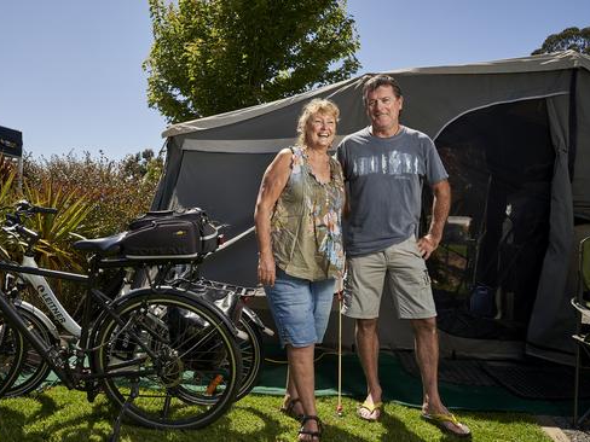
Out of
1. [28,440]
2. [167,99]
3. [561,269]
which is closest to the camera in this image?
[28,440]

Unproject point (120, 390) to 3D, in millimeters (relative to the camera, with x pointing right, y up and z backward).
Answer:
(-943, -917, -2751)

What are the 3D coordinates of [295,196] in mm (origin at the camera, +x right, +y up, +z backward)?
(1, 113, -2372)

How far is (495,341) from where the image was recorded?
155 inches

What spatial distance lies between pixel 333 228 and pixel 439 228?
69 cm

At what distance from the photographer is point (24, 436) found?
2.41m

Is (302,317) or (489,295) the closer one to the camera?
(302,317)

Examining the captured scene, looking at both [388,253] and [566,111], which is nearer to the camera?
[388,253]

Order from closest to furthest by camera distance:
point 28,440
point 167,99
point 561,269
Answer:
point 28,440 < point 561,269 < point 167,99

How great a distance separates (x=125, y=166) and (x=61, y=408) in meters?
6.15

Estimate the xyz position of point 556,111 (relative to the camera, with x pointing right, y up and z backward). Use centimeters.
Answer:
(183, 77, -378)

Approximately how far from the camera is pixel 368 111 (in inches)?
110

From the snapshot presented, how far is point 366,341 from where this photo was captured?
9.25 feet

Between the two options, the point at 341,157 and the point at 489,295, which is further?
the point at 489,295

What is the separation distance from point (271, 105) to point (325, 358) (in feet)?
6.35

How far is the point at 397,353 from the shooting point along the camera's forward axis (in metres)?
3.95

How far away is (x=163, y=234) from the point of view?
7.91ft

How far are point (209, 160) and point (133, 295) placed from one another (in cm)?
190

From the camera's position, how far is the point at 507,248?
3875mm

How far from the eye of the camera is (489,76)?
379cm

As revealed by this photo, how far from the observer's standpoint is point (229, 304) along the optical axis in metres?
2.73

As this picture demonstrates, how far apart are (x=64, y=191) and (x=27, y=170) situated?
2.72 metres

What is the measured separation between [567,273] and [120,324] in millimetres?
3035
